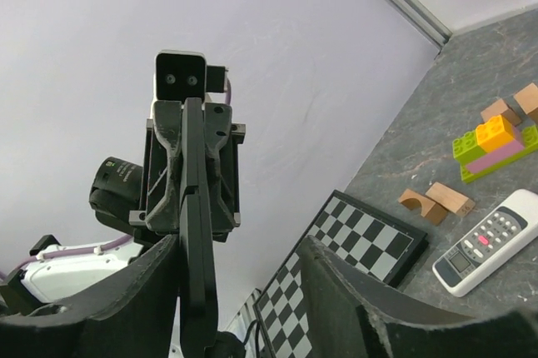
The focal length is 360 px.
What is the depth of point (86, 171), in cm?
76.9
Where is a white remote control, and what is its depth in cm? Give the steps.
Location: (525, 216)
Opposite edges: (481, 222), (509, 257)
Size in the image = sqrt((509 - 481)**2 + (257 - 222)**2) = 45 px
Real size ~ 4.8 cm
Depth = focal length * real size / size in the image = 360 * 4.8 / 45 = 38.4 cm
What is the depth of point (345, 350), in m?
0.086
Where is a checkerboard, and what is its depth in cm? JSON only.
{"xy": [380, 245], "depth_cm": 53.5}
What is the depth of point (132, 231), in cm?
36.8
